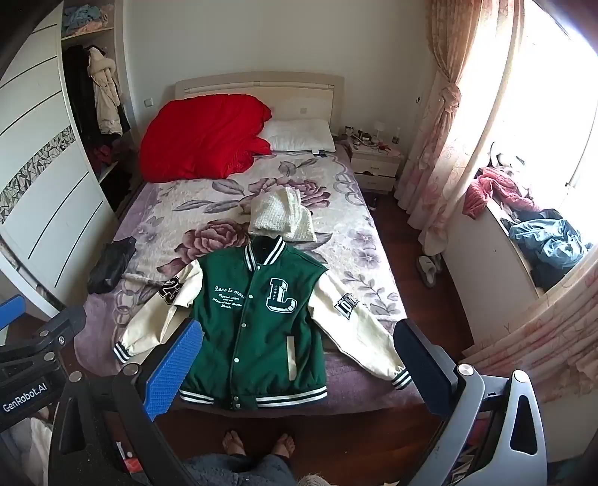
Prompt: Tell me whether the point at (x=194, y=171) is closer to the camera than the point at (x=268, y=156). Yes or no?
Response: Yes

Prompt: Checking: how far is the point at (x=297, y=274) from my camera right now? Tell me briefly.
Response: Roughly 29.8 inches.

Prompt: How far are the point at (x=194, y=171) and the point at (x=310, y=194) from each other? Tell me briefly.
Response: Looks like 26.4 inches.

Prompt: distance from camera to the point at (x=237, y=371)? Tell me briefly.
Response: Looks like 21.3 inches.

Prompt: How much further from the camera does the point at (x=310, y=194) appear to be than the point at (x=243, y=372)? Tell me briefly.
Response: 22.6 inches more distance.

